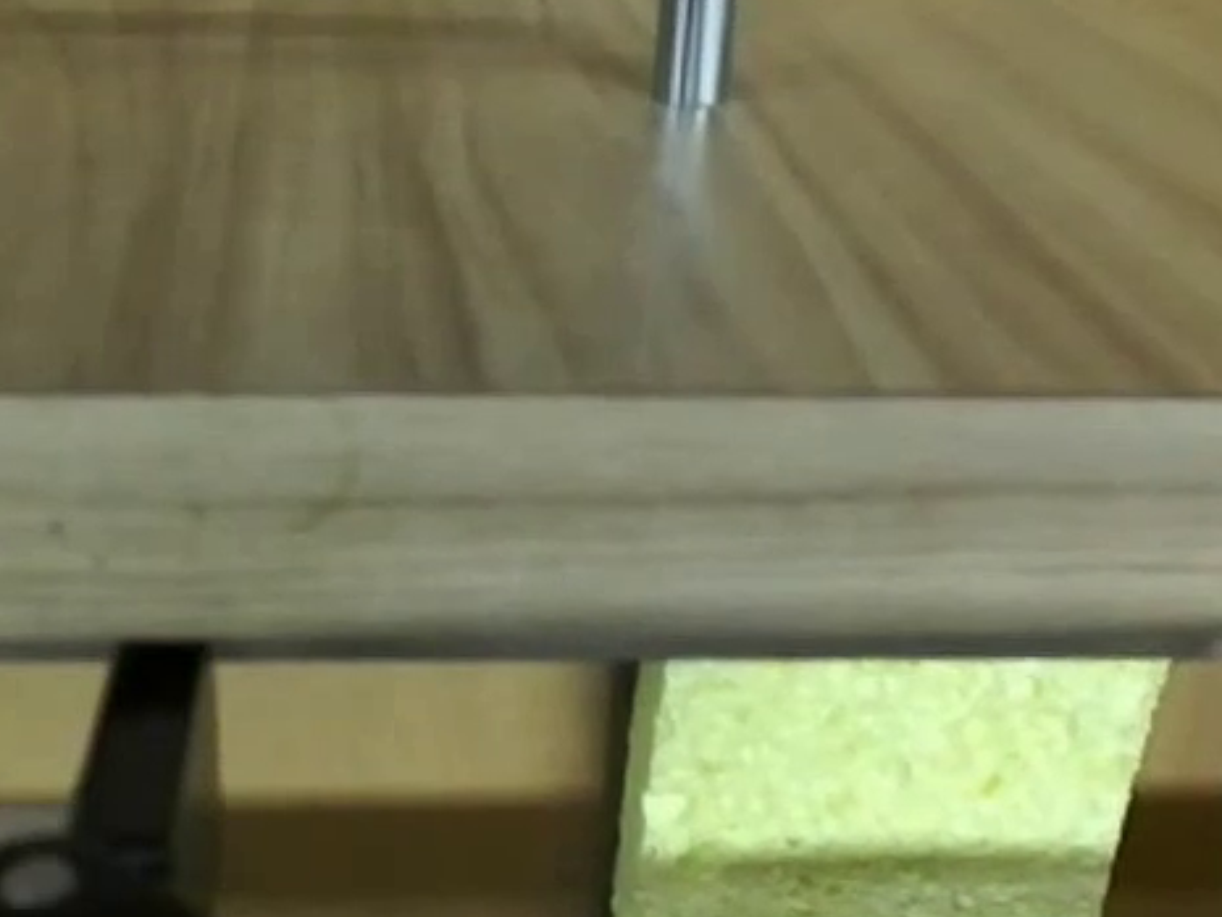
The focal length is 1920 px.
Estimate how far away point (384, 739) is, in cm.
27.5
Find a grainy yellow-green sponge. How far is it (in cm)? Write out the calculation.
Pixel: (871, 834)
Opposite edges: (616, 889), (1102, 889)
Size in the image = 1102 - 616 = 486 px
Physical size ≈ 6.9 cm
Depth = focal length * physical size / size in the image = 1920 * 6.9 / 486 = 27.3 cm
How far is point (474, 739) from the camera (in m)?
0.276
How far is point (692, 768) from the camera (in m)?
0.255
